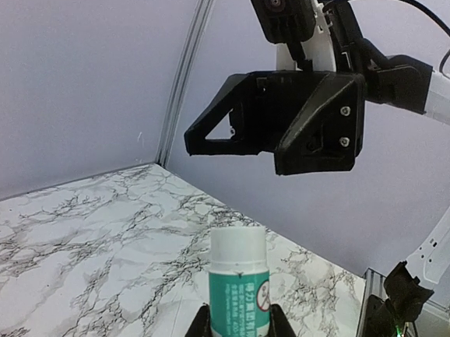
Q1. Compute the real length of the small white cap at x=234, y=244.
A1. 1.6 cm

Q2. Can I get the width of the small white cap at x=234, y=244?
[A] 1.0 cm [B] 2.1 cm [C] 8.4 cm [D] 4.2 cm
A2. [A] 1.0 cm

